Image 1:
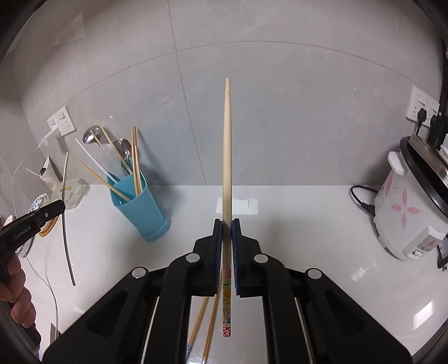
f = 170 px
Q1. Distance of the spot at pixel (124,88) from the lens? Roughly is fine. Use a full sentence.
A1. The distance from the camera to the spot at pixel (124,88) is 28cm.

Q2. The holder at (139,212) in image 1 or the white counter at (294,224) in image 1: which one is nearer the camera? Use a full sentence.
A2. Looking at the holder at (139,212) in image 1 and the white counter at (294,224) in image 1, what sits nearer the lens is the holder.

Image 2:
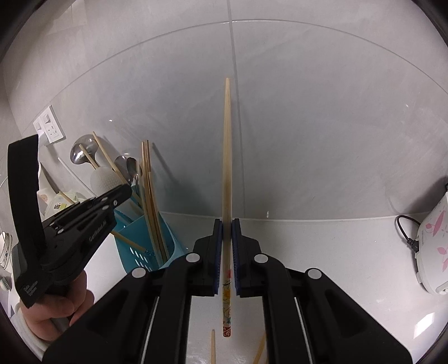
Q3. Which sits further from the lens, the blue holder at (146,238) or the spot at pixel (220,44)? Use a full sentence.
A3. Between the spot at pixel (220,44) and the blue holder at (146,238), the greater distance from the camera belongs to the blue holder at (146,238).

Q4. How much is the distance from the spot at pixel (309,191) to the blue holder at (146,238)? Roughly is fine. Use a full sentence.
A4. The straight-line distance between the spot at pixel (309,191) and the blue holder at (146,238) is 28cm.

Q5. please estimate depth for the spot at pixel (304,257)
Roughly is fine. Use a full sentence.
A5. From the lens, the spot at pixel (304,257) is about 28cm away.

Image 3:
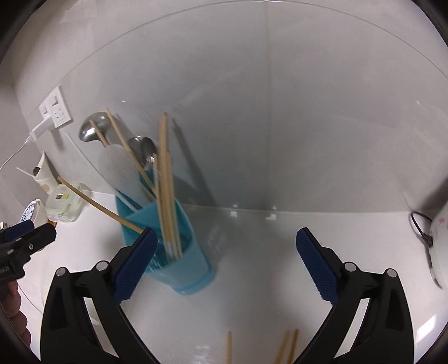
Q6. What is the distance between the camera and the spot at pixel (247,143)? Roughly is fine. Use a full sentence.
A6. The distance from the camera to the spot at pixel (247,143) is 23cm.

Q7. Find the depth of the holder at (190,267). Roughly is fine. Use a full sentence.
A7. The holder at (190,267) is at a depth of 18cm.

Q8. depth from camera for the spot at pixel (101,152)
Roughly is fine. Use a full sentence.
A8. The camera's distance to the spot at pixel (101,152) comes out to 19cm.

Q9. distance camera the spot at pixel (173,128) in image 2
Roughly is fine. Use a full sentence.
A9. Relative to the camera, the spot at pixel (173,128) in image 2 sits at a depth of 22cm.

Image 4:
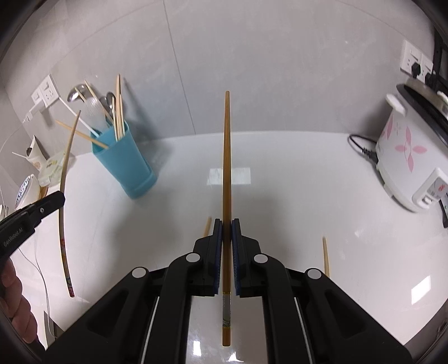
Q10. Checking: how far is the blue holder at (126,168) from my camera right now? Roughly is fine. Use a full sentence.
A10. The blue holder at (126,168) is at a depth of 27cm.

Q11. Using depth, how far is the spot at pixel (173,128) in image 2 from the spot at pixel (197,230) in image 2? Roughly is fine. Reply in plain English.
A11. Straight-line distance, the spot at pixel (173,128) in image 2 to the spot at pixel (197,230) in image 2: 22cm.

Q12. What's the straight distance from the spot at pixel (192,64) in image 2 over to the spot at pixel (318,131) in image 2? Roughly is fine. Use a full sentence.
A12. The Euclidean distance from the spot at pixel (192,64) in image 2 to the spot at pixel (318,131) in image 2 measures 17cm.

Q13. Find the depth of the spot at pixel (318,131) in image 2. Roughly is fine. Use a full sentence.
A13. The spot at pixel (318,131) in image 2 is at a depth of 19cm.

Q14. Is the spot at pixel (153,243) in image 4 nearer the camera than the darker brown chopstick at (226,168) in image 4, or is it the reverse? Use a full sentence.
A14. The nearer to the camera, of the spot at pixel (153,243) in image 4 and the darker brown chopstick at (226,168) in image 4, is the darker brown chopstick at (226,168) in image 4.

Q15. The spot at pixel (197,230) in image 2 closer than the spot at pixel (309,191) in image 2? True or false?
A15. false

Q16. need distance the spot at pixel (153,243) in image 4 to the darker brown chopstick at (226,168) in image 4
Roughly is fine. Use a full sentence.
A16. The spot at pixel (153,243) in image 4 and the darker brown chopstick at (226,168) in image 4 sit about 21cm from each other.

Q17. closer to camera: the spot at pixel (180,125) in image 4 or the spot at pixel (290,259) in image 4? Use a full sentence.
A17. Of the spot at pixel (180,125) in image 4 and the spot at pixel (290,259) in image 4, the shallower in depth is the spot at pixel (290,259) in image 4.

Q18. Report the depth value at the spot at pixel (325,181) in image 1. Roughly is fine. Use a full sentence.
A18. The z-distance from the camera to the spot at pixel (325,181) in image 1 is 41cm.

